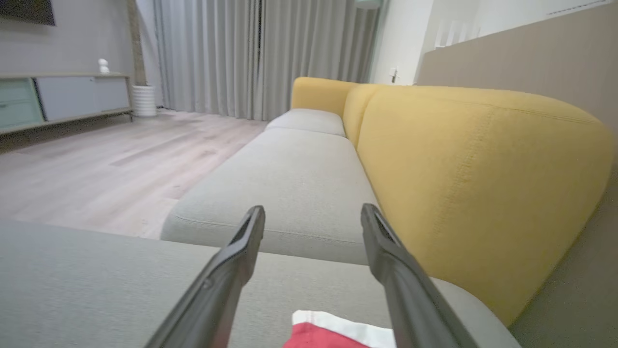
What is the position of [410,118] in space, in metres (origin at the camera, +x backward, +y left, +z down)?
(-0.678, -0.290, -0.216)

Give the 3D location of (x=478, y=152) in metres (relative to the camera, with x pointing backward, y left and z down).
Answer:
(-0.409, -0.296, -0.071)

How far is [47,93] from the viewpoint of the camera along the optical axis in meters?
1.710

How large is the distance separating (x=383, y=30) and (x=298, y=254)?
10.248ft

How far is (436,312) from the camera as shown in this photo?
0.060 meters

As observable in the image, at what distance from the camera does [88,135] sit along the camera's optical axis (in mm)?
2060

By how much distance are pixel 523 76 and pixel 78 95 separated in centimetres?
296.3

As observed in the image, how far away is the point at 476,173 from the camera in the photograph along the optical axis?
1.357 ft

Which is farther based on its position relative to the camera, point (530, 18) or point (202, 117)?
point (202, 117)

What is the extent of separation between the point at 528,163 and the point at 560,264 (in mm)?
280

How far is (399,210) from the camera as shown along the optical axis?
0.613 m

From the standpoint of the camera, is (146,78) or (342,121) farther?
(146,78)

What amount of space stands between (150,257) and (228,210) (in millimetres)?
214

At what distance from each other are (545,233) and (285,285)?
0.498m

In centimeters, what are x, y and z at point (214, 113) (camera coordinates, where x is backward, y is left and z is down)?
(-365.7, 146.8, -123.8)

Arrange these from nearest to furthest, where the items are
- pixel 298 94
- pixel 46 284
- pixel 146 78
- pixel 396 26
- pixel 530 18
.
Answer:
pixel 46 284 < pixel 530 18 < pixel 396 26 < pixel 298 94 < pixel 146 78

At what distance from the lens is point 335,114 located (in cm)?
260.8

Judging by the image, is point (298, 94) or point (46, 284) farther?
point (298, 94)

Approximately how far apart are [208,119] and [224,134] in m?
0.866

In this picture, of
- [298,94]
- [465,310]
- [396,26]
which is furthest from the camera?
[298,94]

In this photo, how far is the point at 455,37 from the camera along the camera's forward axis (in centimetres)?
137.9

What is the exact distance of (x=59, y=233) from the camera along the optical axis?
39.0cm

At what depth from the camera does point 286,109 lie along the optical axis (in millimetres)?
3568
